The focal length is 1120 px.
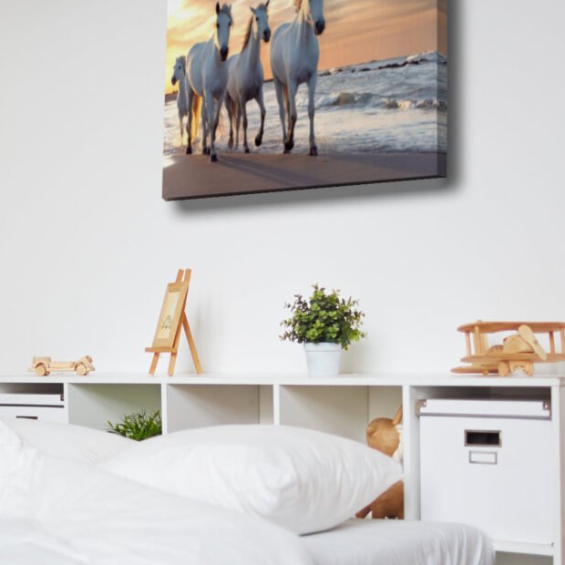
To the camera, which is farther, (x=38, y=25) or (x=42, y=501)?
(x=38, y=25)

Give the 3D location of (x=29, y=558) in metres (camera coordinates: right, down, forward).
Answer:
(-0.39, 0.43, 1.72)

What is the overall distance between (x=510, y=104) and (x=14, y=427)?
4.87 feet

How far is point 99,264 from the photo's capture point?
3.74m

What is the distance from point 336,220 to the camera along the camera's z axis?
10.5 ft

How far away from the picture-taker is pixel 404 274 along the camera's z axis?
3.06 m

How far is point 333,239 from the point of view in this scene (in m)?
3.20

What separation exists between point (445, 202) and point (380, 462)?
980 mm

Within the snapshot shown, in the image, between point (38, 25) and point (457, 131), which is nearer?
point (457, 131)

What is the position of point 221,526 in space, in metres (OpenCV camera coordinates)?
(-0.10, 0.39, 1.75)

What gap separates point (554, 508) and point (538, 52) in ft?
3.90

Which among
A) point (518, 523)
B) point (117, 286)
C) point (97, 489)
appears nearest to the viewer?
point (97, 489)

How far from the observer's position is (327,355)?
9.40 ft

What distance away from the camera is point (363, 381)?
2641 millimetres

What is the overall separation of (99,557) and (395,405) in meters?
1.47

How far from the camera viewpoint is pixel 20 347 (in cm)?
393

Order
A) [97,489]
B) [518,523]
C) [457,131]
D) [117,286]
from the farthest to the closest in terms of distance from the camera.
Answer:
[117,286] > [457,131] > [518,523] > [97,489]

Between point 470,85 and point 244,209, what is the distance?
2.60ft

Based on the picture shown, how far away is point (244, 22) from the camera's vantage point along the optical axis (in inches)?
130

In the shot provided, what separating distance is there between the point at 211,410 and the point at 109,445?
0.65m

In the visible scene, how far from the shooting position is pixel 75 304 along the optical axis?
3789mm

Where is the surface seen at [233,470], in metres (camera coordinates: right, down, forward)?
(-0.09, 0.35, 2.05)
